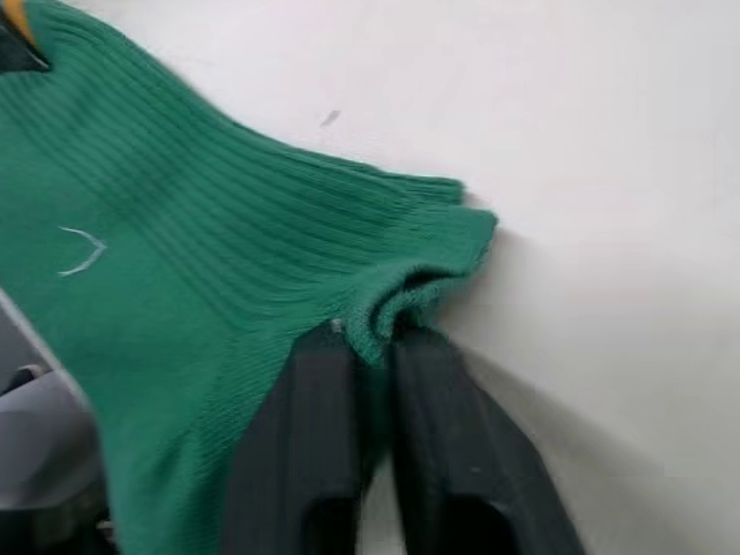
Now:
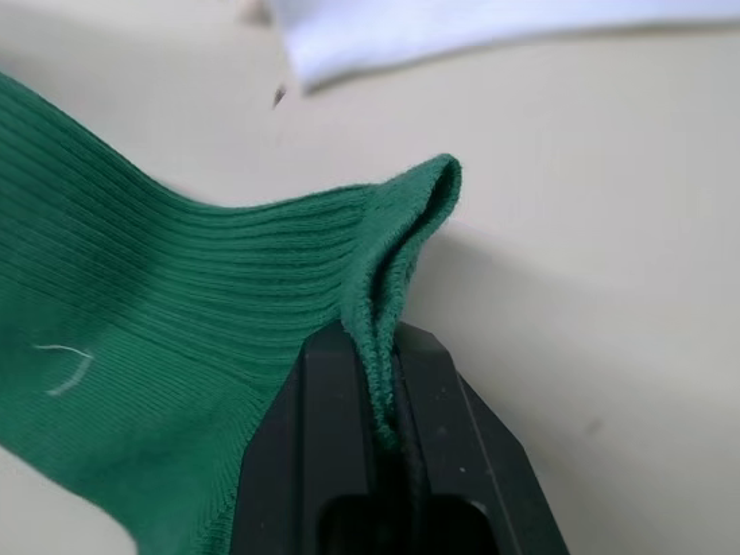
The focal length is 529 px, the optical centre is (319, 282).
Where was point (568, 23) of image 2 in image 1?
out of view
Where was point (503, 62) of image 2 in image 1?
out of view
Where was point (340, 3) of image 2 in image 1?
out of view
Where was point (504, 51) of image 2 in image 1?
out of view
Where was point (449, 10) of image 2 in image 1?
out of view
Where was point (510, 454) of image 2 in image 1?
on the gripper
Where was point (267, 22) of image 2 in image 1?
out of view
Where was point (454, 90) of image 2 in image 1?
out of view
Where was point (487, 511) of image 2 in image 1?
on the gripper
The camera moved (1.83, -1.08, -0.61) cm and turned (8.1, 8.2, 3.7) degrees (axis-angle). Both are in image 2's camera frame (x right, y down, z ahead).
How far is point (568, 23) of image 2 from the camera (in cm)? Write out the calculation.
In image 1: out of view, so can't triangulate
Depth by eye ~ 14.9 cm
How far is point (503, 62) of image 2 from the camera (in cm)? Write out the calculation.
In image 1: out of view, so can't triangulate
Depth by eye ~ 14.9 cm
